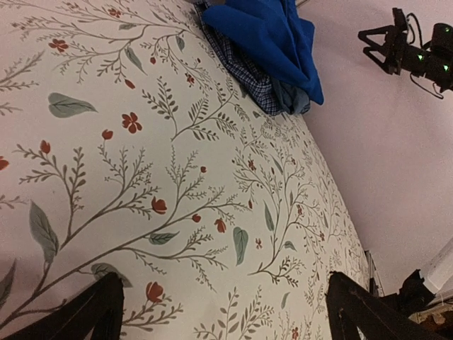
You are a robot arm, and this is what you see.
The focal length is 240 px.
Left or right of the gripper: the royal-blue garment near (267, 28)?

right

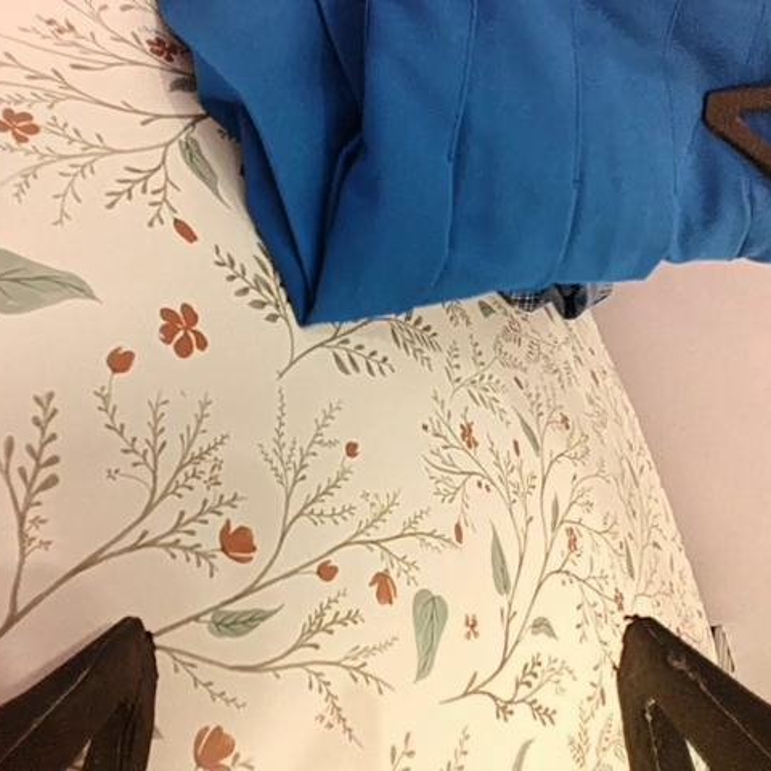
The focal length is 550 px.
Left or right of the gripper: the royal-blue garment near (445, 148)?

right

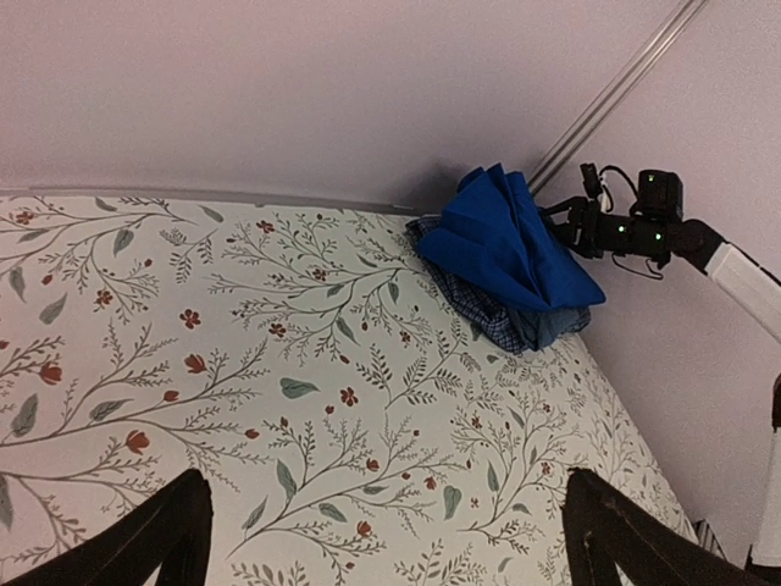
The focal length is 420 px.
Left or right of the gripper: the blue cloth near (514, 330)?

right

